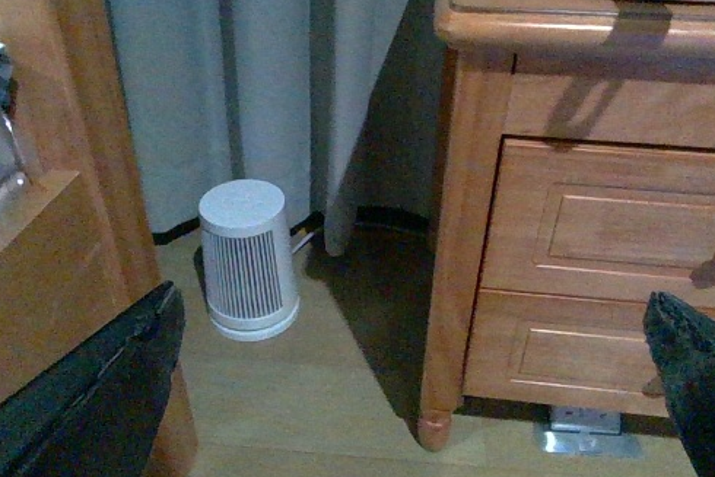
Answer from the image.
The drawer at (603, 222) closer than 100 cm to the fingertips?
Yes.
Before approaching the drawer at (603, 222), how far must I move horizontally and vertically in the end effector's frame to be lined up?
Right by 18.1 cm and down by 18.2 cm.
